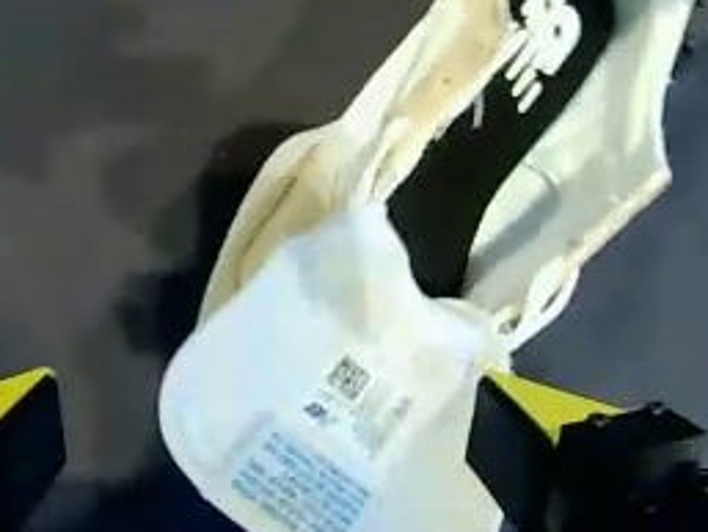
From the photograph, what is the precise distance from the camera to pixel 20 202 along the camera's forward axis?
23.1cm

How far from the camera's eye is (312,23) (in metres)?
0.252

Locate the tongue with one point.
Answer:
(318, 436)

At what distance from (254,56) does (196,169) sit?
58 mm

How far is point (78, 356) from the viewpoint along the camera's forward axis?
240mm

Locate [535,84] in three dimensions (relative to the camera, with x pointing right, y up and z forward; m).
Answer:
(0.080, 0.075, 0.234)

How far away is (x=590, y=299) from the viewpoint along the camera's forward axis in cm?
28.6

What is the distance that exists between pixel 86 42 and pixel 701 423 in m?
0.403

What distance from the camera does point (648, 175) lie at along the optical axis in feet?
0.573

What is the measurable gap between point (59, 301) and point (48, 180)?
0.181ft

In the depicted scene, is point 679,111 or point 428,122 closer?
point 428,122

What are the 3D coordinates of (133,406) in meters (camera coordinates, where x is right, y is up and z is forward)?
(-0.096, -0.067, 0.246)

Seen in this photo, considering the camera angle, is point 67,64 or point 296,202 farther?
point 67,64

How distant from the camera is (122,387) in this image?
0.245 meters

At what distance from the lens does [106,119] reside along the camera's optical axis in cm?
23.6

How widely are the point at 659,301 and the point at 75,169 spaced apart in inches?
12.12

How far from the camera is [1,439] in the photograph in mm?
79

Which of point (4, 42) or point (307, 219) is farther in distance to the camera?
point (4, 42)
